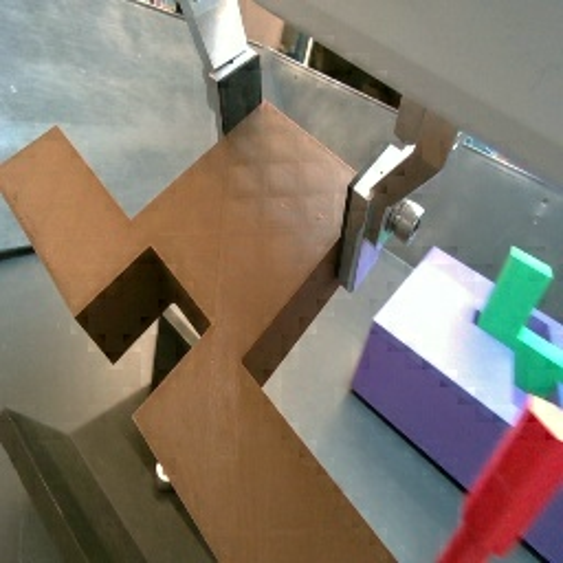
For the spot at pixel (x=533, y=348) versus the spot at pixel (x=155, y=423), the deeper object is the spot at pixel (x=533, y=348).
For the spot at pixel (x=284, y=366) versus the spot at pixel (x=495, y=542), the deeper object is the spot at pixel (x=284, y=366).
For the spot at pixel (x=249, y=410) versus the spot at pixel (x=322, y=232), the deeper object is the spot at pixel (x=322, y=232).
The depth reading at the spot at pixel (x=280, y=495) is 8.6 cm.
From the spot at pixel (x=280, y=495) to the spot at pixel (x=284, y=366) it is 20.1 cm.
